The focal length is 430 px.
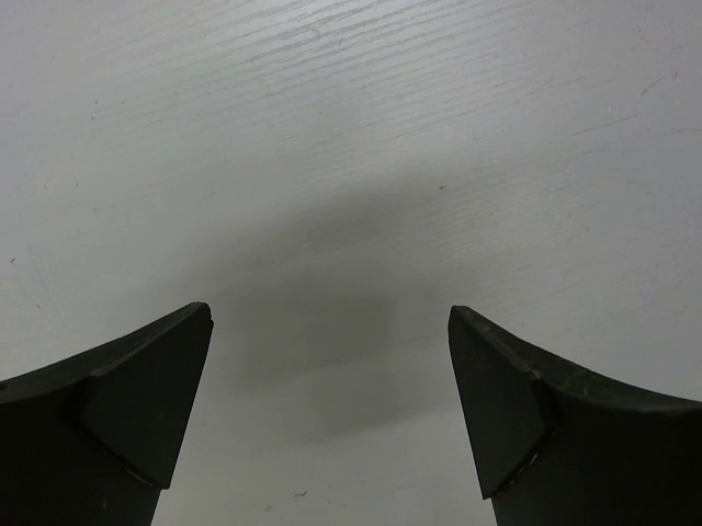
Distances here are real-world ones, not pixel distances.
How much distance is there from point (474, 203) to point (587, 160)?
55 mm

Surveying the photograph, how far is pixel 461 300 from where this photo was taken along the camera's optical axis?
220 mm

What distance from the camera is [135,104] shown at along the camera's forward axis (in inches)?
7.38

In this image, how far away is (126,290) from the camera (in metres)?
0.216

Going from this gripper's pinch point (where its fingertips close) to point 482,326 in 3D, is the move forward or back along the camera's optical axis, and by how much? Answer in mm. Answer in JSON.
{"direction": "back", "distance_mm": 30}

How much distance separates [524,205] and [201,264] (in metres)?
0.159

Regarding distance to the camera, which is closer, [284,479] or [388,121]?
[388,121]

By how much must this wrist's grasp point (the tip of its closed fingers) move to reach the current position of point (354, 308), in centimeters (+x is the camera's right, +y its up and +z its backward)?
(1.2, -0.4, -7.1)

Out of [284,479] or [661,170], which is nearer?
[661,170]

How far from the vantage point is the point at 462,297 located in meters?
0.219

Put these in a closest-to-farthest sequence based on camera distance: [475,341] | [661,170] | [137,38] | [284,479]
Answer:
[475,341] < [137,38] < [661,170] < [284,479]

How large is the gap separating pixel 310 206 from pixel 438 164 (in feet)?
0.203

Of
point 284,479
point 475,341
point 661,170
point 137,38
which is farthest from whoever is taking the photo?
point 284,479

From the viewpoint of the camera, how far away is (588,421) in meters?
0.064

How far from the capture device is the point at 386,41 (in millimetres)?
181

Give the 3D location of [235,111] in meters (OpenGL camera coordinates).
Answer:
(-0.047, 0.069, -0.189)

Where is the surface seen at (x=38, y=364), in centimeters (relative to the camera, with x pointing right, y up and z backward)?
(-16.3, -5.2, -22.9)

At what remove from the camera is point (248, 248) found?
209mm

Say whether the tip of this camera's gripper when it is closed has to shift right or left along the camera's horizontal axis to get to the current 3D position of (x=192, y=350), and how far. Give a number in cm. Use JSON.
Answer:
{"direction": "left", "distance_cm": 4.2}

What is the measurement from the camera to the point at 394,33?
0.590ft

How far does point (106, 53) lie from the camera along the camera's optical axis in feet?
0.593

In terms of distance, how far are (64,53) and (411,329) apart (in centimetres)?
20.2

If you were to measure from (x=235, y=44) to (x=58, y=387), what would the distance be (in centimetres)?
15.6

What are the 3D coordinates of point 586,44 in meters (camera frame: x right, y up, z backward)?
(0.104, 0.095, -0.182)

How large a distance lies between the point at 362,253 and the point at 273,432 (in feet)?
0.385

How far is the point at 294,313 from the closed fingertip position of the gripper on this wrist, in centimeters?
7.4

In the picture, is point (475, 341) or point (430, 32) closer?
point (475, 341)
